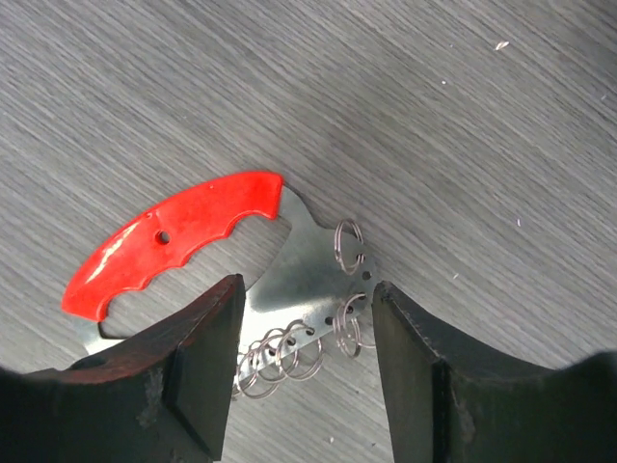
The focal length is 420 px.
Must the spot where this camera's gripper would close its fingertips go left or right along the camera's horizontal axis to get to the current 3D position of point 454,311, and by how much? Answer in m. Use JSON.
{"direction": "right", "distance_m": 0.067}

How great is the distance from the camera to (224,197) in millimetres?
183

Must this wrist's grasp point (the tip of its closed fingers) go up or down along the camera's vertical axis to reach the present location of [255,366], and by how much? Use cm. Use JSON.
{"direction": "down", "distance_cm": 4.3}

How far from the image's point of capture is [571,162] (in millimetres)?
178

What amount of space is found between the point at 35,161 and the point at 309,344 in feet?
0.49

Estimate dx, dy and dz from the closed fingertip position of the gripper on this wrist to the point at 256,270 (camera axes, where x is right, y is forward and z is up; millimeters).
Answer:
(-23, 42, 2)

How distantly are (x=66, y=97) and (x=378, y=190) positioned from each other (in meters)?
0.14

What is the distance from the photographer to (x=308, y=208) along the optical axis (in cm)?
18.7

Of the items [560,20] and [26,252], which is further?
[26,252]

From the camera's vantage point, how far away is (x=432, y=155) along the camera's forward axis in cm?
18.1

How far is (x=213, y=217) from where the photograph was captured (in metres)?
0.18

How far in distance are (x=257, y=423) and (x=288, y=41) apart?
6.90 inches

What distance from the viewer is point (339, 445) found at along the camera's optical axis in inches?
7.78

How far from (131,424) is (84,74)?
17.6 cm

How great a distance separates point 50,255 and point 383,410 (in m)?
0.17

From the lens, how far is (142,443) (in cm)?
6.3

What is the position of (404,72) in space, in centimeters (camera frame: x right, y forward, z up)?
(4.1, 17.8, 6.8)

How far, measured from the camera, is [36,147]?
0.623ft

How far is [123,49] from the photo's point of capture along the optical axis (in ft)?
0.60

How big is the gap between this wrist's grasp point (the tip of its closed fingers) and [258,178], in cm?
5.8

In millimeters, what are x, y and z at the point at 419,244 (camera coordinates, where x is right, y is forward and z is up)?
(50, 185, -6)

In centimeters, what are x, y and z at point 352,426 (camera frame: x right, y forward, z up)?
(2.1, 19.6, -9.3)

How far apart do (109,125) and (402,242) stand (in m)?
0.14
